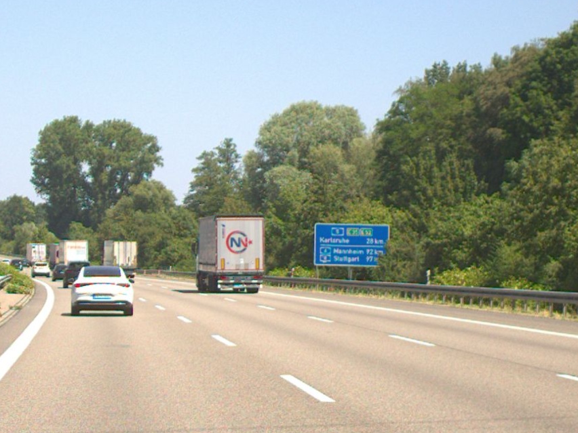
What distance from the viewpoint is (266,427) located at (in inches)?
832

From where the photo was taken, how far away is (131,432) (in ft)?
67.0

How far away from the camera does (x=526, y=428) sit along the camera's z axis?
21.1 meters

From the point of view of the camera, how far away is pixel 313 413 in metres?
23.3
